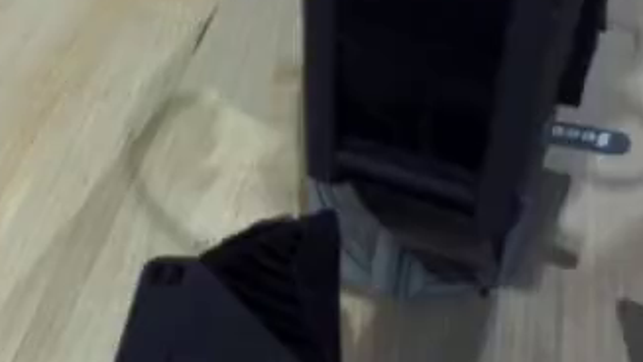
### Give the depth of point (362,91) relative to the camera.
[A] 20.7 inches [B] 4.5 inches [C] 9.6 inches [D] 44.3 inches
B

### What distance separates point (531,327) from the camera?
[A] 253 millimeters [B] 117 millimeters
A

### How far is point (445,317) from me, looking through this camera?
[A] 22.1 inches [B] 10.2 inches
B

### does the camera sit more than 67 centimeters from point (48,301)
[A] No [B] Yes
A

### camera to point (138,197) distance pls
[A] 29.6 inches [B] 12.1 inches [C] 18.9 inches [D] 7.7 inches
B

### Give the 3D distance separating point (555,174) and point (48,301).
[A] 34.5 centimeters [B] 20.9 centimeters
B

